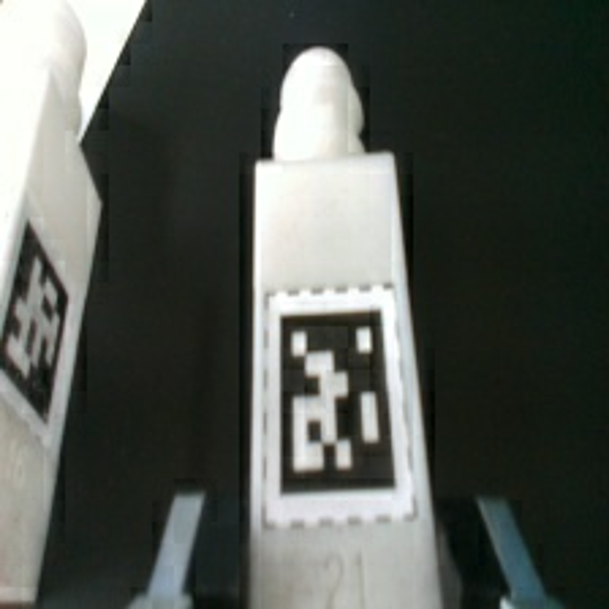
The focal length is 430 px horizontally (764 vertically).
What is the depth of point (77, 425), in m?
0.10
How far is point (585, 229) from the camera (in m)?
0.12
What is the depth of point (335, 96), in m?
0.10
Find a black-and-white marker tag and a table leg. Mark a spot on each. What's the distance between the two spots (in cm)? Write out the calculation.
Black-and-white marker tag: at (333, 403), depth ≈ 7.7 cm
Table leg: at (333, 273), depth ≈ 8.5 cm
Difference in the image plane ≈ 1.3 cm
Depth difference = 8.5 - 7.7 = 0.8 cm
Total distance = √(difference in the image plane² + depth difference²) = √(1.3² + 0.8²) = 1.5 cm
